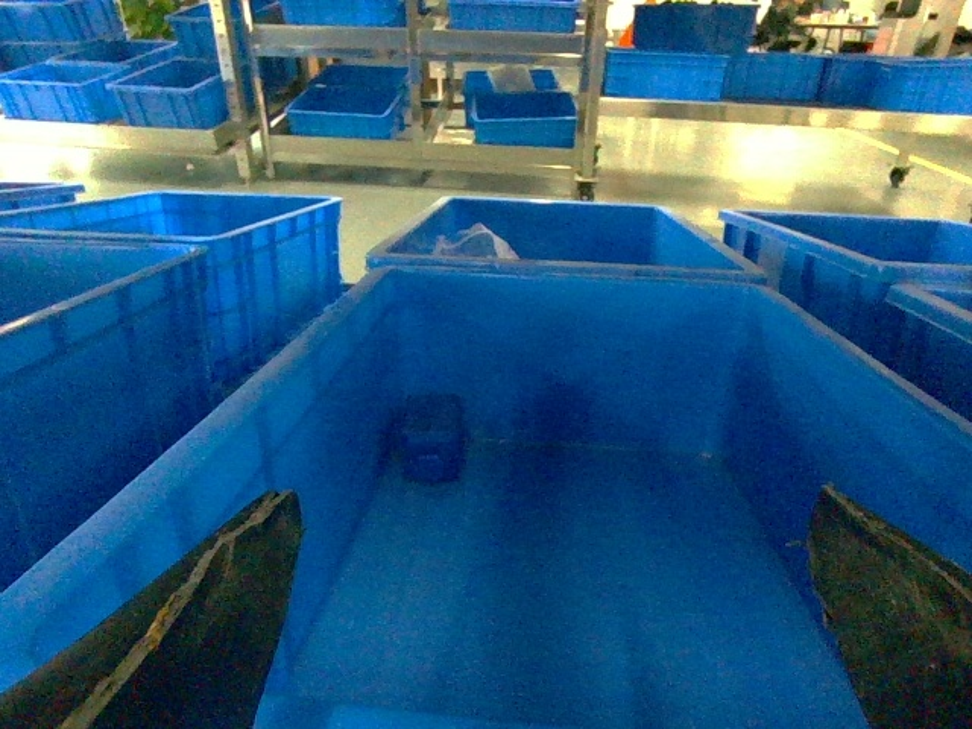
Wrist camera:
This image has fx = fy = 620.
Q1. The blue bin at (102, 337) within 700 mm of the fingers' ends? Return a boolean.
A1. true

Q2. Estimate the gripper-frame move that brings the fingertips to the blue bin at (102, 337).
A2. 279 mm to the left, 120 mm down, 301 mm forward

